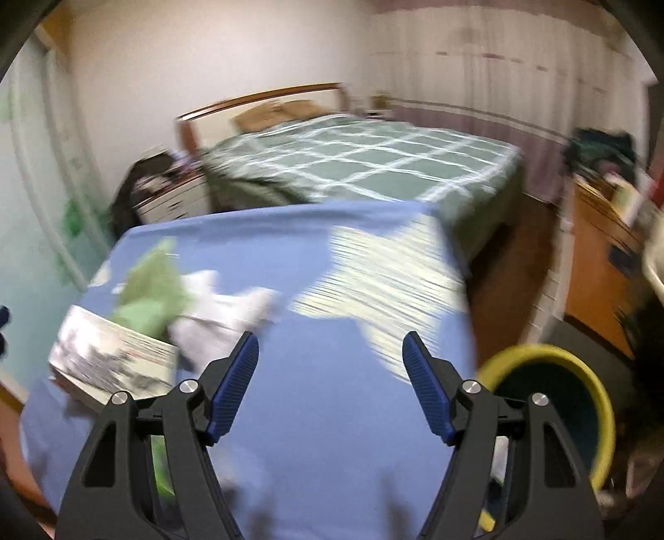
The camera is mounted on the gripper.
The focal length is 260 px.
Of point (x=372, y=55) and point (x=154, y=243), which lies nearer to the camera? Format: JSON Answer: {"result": "point (x=154, y=243)"}
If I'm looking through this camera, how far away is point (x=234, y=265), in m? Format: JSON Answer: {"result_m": 0.32}
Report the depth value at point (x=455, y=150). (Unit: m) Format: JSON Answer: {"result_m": 1.24}
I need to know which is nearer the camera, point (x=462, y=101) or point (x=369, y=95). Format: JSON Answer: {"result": "point (x=462, y=101)"}
